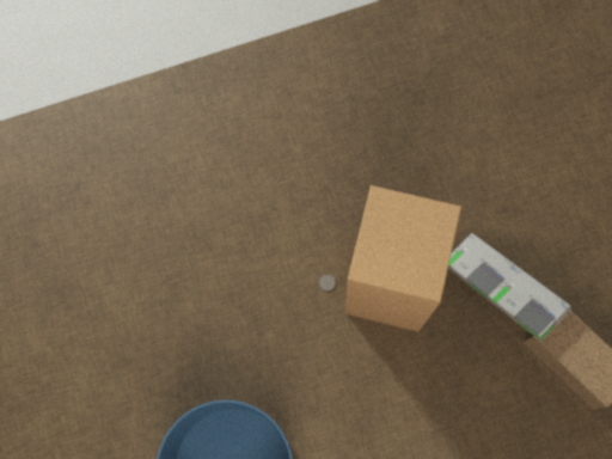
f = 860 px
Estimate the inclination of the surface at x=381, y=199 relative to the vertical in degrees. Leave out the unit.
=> 90
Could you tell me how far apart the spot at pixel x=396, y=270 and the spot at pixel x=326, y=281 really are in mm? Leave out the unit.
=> 218
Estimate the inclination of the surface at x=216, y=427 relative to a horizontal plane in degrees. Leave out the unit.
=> 0
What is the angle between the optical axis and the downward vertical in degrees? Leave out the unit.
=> 14
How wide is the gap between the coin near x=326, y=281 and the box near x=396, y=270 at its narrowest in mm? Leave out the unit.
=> 19
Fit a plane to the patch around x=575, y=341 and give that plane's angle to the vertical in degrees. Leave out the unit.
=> 90
